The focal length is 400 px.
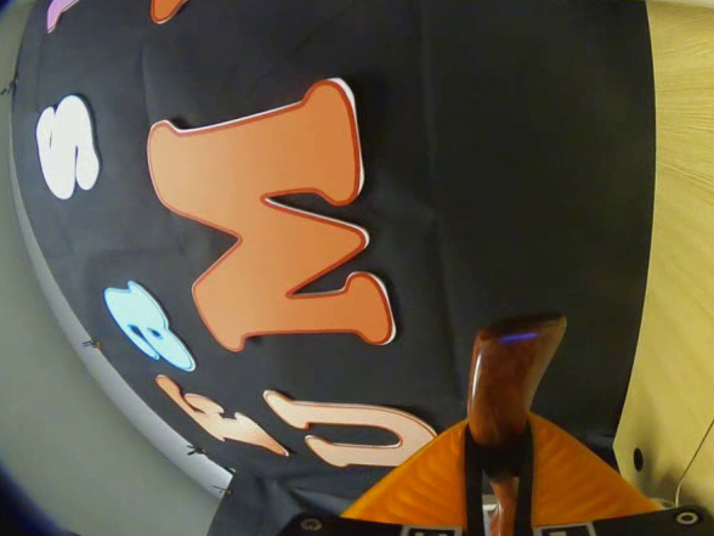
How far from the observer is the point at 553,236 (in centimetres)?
44.6

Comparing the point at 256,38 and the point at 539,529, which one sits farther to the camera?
the point at 256,38

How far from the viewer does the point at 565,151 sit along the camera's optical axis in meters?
0.39

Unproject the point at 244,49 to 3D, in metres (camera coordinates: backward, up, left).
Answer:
(-0.405, 0.294, 0.169)

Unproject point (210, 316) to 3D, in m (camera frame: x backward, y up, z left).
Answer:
(-0.611, -0.089, 0.249)

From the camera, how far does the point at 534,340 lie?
0.293 ft

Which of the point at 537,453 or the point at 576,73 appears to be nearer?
the point at 537,453

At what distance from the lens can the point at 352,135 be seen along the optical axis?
0.43 meters

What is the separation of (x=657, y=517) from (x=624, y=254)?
0.51 metres

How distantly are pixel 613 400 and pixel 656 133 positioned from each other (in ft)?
1.72

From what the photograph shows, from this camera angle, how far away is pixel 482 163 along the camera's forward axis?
420mm

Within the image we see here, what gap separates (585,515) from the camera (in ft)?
0.20

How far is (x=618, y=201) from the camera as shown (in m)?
0.41

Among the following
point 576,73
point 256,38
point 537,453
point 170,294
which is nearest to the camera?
point 537,453

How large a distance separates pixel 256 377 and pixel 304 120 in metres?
0.48

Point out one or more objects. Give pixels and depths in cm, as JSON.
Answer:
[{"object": "reddish-brown wooden spoon", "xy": [506, 384], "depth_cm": 9.5}]

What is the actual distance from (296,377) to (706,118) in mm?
707

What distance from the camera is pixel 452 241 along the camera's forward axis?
18.49 inches
